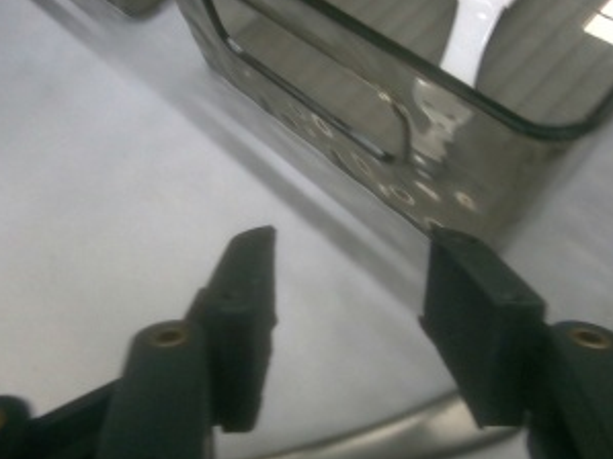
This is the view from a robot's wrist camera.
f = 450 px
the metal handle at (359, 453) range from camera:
0.13 metres
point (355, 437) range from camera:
0.13 metres
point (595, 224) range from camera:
0.15 metres
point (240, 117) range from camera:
0.19 metres
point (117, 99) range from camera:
0.20 metres
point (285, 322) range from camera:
0.15 metres
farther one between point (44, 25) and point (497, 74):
point (44, 25)
